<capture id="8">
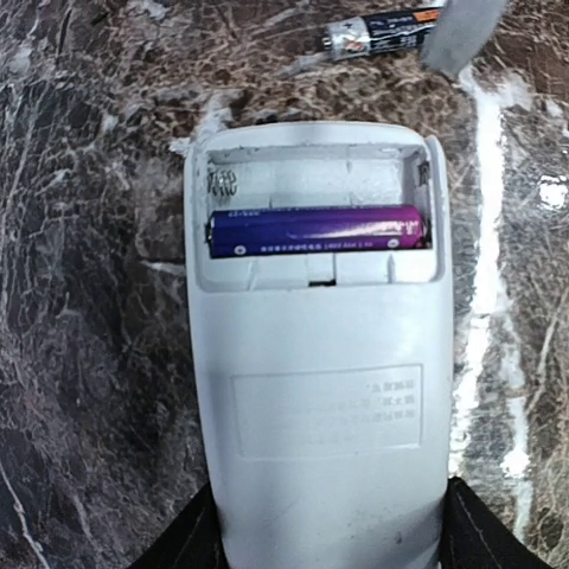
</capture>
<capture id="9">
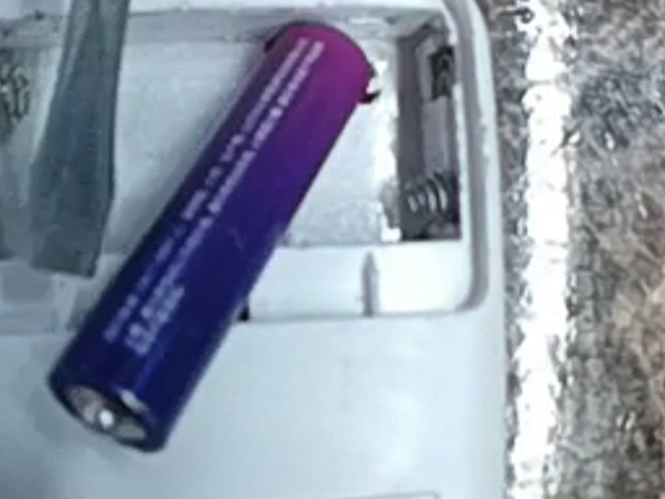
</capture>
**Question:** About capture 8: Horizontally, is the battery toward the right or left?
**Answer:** right

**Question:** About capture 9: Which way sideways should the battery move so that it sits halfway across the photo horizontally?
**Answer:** right

